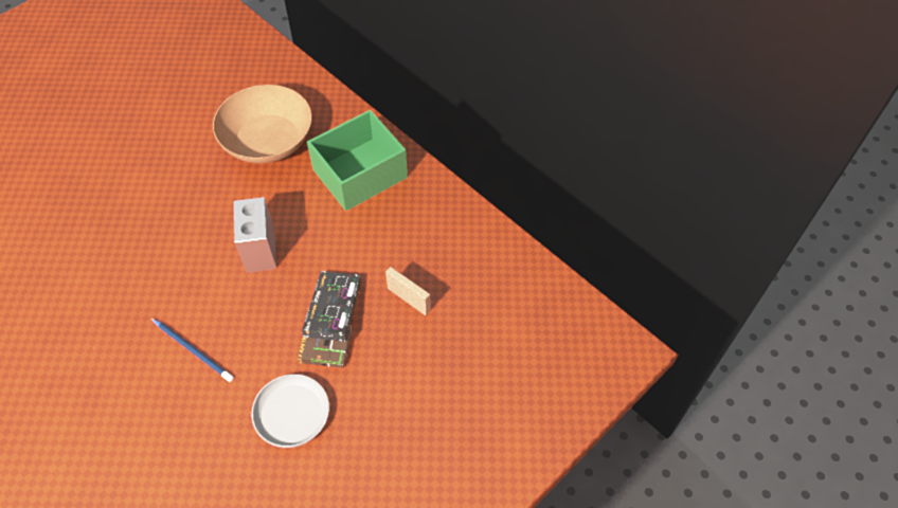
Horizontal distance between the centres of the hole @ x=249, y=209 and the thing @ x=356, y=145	17.3 cm
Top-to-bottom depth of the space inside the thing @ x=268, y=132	3.8 cm
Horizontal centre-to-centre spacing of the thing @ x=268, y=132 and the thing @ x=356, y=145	15.1 cm
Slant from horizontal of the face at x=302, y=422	0 deg
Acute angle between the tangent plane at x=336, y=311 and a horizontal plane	11 deg
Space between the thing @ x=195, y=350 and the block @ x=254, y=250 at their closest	11.8 cm
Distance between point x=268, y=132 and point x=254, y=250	23.8 cm
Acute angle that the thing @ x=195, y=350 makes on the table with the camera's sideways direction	36 deg
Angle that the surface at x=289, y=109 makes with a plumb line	41 deg
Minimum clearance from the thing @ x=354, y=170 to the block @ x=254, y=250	9.5 cm
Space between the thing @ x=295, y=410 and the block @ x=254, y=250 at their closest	16.3 cm
